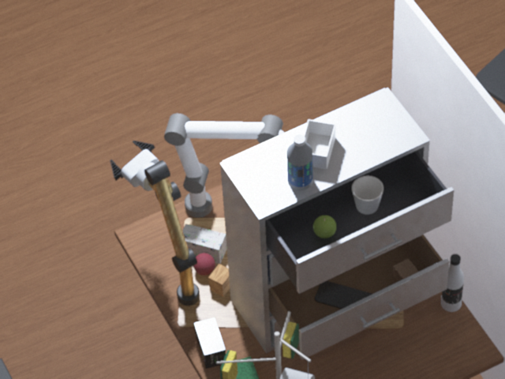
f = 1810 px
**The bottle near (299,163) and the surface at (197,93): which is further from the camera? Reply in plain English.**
Comparing the surface at (197,93) and the bottle near (299,163), the more distant object is the surface at (197,93).

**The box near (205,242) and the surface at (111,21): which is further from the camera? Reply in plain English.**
Comparing the surface at (111,21) and the box near (205,242), the more distant object is the surface at (111,21).

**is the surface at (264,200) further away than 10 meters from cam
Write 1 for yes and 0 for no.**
0

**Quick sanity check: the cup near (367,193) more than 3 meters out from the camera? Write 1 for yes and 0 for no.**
1

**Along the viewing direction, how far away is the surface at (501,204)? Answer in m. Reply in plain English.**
The camera depth at the surface at (501,204) is 5.31 meters.

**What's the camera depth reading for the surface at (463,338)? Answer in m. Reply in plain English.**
Relative to the camera, the surface at (463,338) sits at a depth of 5.28 meters.

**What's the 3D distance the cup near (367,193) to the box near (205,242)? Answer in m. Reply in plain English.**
The distance separating the cup near (367,193) and the box near (205,242) is roughly 0.66 meters.

